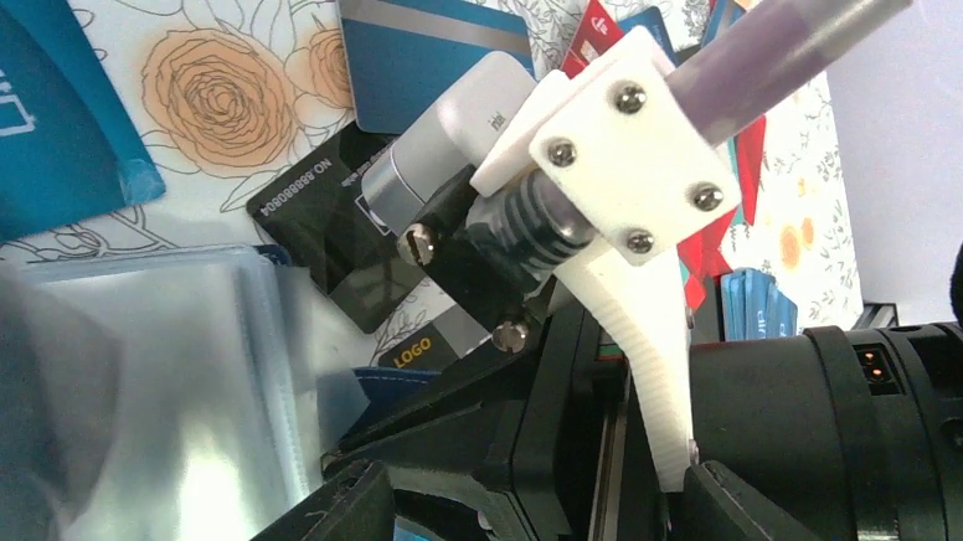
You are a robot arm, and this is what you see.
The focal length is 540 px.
If the arm picks up objects in order from the right of the image to the left, which does it grab first, the blue VIP card located at (415,40) or the red card located at (597,36)?
the red card

From this camera angle, which side of the red card located at (597,36) should you avoid searching to find the blue VIP card located at (415,40): right or left?
right

